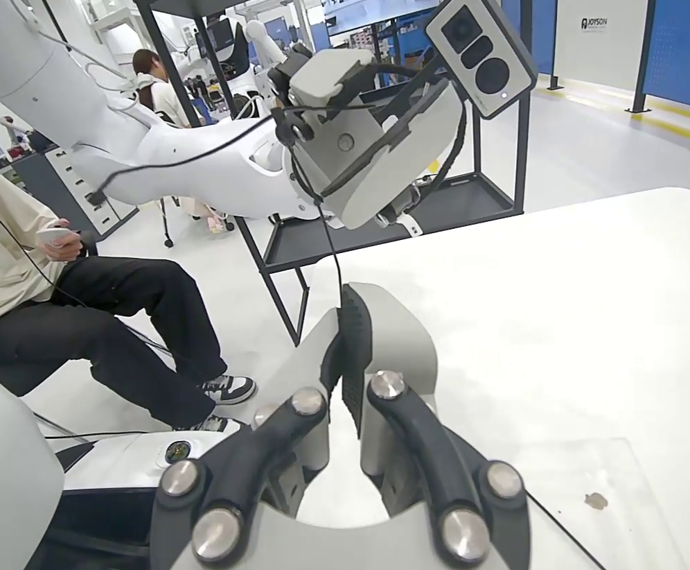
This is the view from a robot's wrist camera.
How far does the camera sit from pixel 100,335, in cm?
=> Roughly 68.7 cm
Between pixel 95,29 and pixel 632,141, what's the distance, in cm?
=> Roughly 322.7 cm
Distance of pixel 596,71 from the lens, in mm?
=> Roughly 1437 mm
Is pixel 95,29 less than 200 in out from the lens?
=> Yes
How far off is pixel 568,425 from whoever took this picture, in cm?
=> Roughly 26.2 cm
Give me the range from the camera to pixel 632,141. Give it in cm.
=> Roughly 130.9 cm
